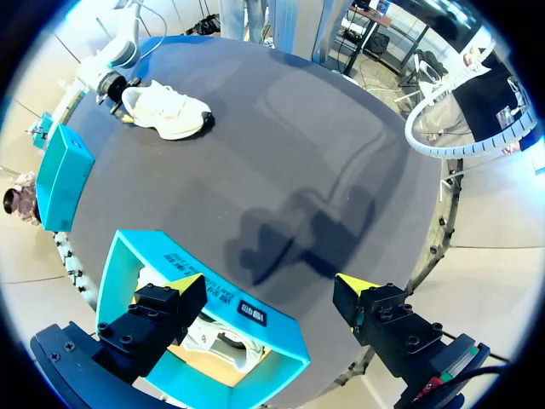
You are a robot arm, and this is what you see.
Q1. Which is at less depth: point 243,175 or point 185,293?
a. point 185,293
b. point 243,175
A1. a

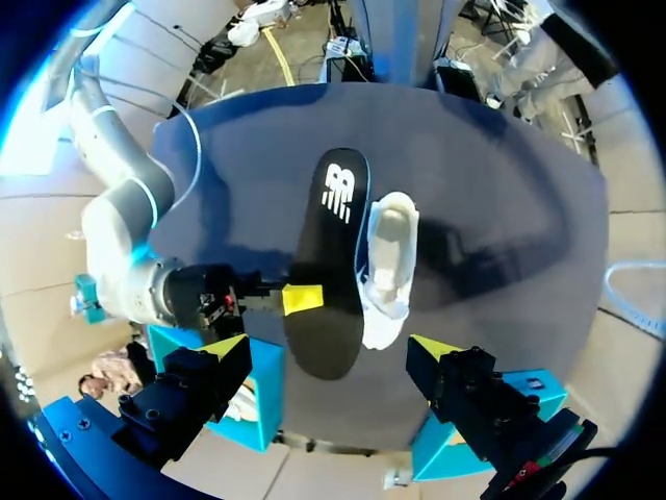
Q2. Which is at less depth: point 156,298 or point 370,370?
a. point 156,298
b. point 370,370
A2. a

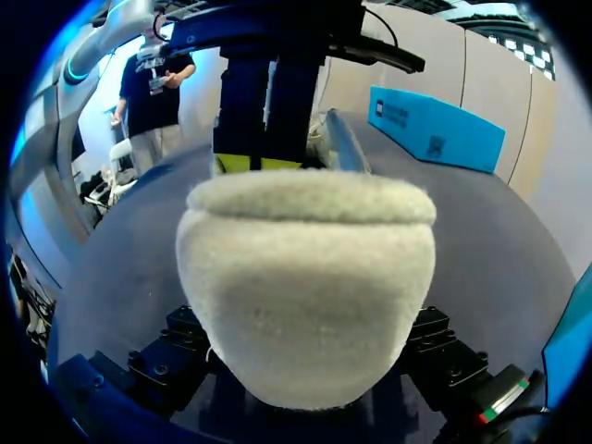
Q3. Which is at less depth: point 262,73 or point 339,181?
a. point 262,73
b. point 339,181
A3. b

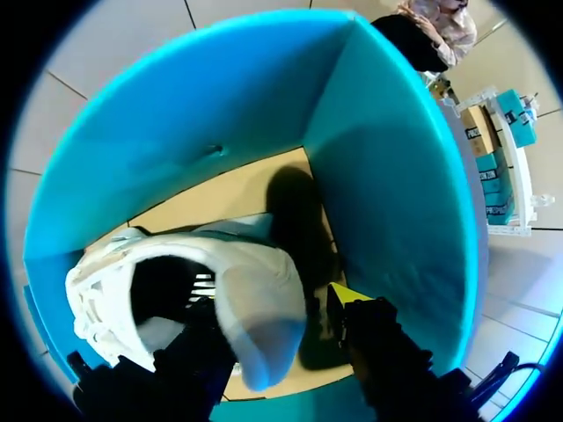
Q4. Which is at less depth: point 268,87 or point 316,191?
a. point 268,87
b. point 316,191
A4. a

